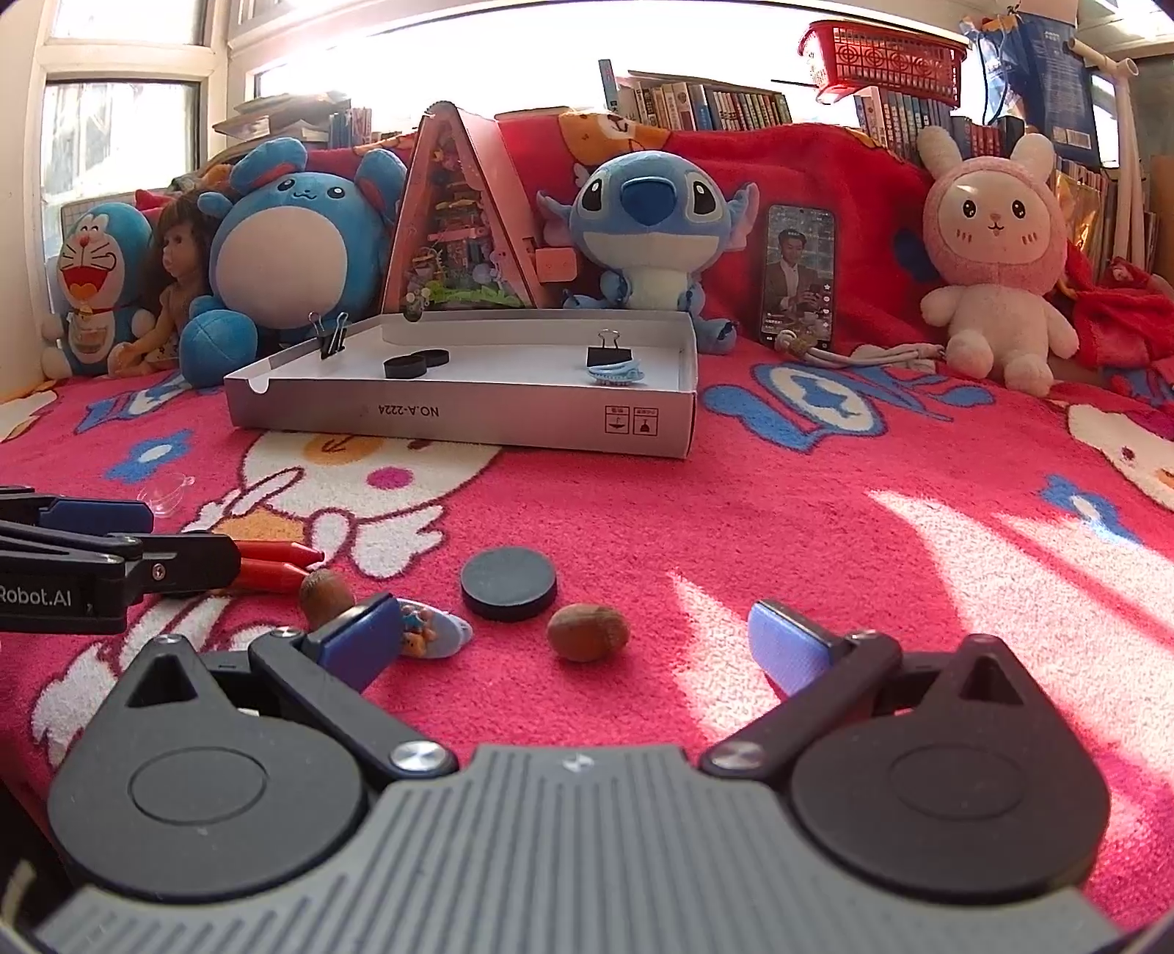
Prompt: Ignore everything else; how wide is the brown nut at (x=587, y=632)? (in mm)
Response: I'd say 25mm.

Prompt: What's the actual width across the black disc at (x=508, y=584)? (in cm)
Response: The black disc at (x=508, y=584): about 3.4cm.

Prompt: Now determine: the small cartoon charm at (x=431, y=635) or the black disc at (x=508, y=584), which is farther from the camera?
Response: That would be the black disc.

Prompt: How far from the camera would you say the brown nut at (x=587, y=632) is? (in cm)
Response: Roughly 15.5cm.

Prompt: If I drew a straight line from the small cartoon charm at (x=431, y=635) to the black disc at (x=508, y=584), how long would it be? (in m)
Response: I get 0.037m.

